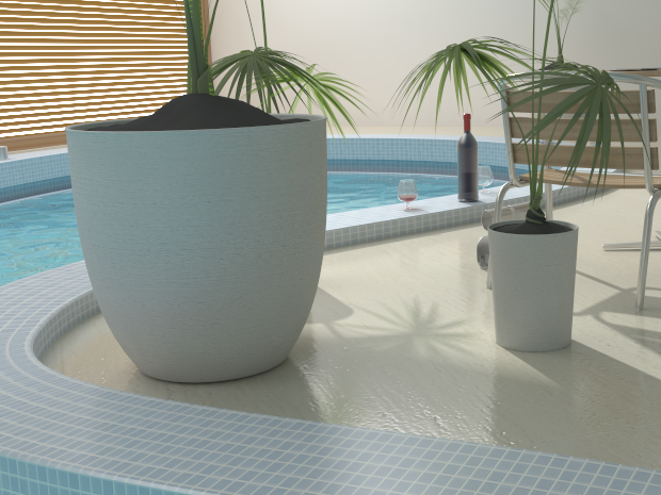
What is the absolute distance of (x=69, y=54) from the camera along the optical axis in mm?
10532

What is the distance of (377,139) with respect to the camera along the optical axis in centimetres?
876

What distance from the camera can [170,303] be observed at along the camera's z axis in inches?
88.9

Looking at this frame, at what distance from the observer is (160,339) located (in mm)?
2313

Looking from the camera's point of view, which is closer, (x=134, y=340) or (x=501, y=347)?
(x=134, y=340)

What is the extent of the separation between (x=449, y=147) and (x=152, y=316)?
6320 millimetres

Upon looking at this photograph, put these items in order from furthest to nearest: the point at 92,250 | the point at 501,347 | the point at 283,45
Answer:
the point at 283,45, the point at 501,347, the point at 92,250

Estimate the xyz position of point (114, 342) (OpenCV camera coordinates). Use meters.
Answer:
(-0.63, 0.28, 2.81)

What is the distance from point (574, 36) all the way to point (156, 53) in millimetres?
5092

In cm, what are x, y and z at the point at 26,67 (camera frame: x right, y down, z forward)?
(-315, -187, 997)

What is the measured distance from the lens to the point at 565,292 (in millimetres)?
2505

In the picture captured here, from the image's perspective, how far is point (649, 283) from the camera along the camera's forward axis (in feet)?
10.5

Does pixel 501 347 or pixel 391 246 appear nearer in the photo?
pixel 501 347

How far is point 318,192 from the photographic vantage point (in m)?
2.38

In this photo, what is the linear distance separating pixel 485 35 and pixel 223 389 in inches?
348

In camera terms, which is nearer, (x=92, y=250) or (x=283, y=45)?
(x=92, y=250)

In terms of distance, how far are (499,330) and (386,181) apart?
225 inches

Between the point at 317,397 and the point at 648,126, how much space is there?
1380 millimetres

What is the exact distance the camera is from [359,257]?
12.6 ft

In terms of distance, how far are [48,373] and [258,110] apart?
0.81 meters

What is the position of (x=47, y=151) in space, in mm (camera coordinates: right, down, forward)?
(-2483, -847, 8470)

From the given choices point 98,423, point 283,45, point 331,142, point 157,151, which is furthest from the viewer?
point 283,45

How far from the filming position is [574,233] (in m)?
2.49
